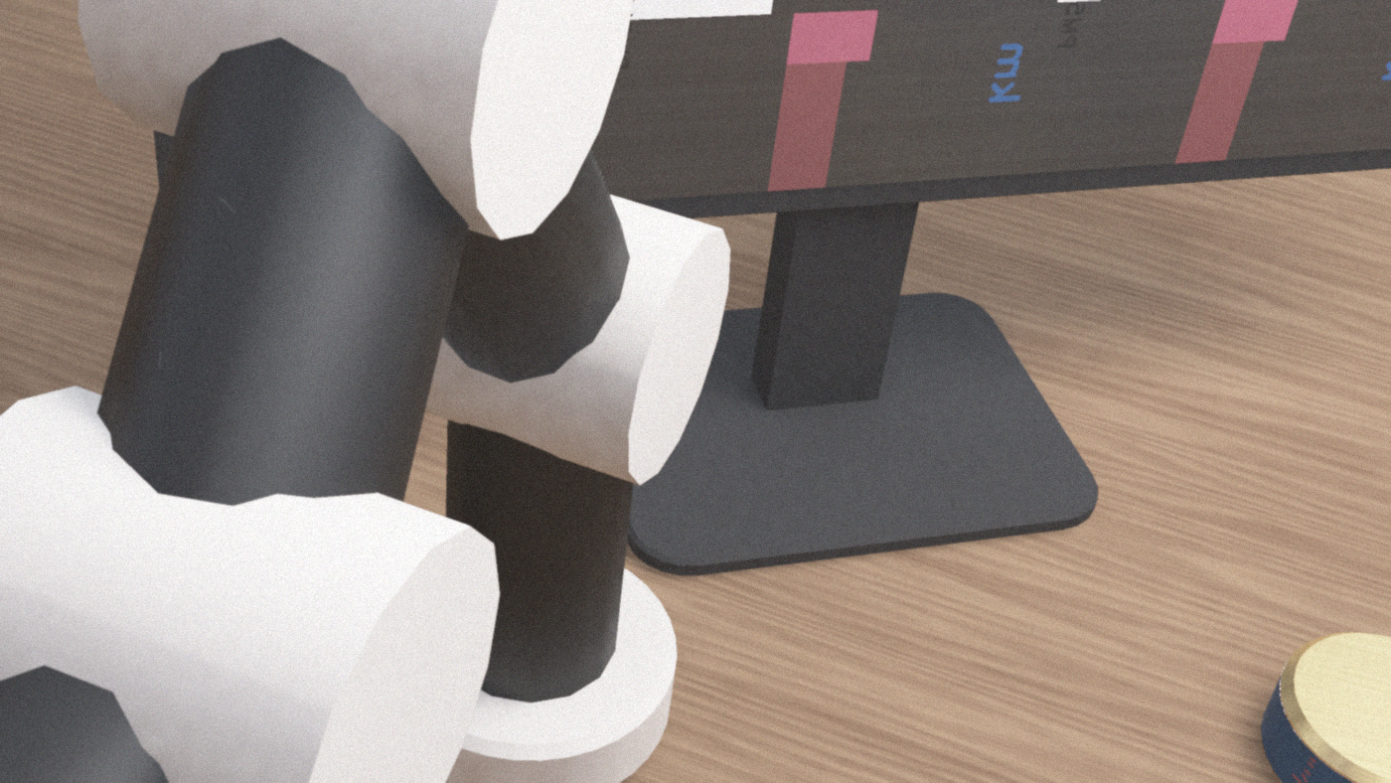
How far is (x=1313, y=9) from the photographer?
77.3 cm

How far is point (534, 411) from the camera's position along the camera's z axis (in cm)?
56.6

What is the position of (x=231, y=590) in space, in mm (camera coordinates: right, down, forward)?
(-85, 37, 338)

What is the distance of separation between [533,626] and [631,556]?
14.2cm

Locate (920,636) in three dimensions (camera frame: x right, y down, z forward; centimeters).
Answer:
(9.3, 10.1, 76.2)

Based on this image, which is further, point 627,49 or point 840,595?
point 840,595

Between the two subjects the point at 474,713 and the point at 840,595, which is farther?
the point at 840,595

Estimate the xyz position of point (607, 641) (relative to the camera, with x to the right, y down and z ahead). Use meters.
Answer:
(-0.032, 0.091, 0.674)

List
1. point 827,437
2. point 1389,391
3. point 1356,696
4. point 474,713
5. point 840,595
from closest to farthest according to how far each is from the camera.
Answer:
point 474,713 < point 1356,696 < point 840,595 < point 827,437 < point 1389,391

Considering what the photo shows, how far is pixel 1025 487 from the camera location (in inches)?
32.53

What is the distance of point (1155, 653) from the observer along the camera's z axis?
76.8 cm

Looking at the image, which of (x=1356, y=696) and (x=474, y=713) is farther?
(x=1356, y=696)

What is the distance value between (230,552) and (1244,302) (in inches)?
29.20

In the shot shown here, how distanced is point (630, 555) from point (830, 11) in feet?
0.792

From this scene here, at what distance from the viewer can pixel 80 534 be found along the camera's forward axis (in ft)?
1.134

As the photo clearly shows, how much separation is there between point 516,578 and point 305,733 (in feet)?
0.990

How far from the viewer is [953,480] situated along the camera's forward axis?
82.5 centimetres

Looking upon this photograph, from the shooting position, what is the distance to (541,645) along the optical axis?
0.649m

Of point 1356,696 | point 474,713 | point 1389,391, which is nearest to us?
point 474,713

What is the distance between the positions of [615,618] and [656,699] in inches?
1.33

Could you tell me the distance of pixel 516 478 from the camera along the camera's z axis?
600mm

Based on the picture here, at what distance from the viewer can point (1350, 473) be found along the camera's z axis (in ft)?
2.865

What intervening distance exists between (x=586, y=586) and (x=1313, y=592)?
0.352 meters
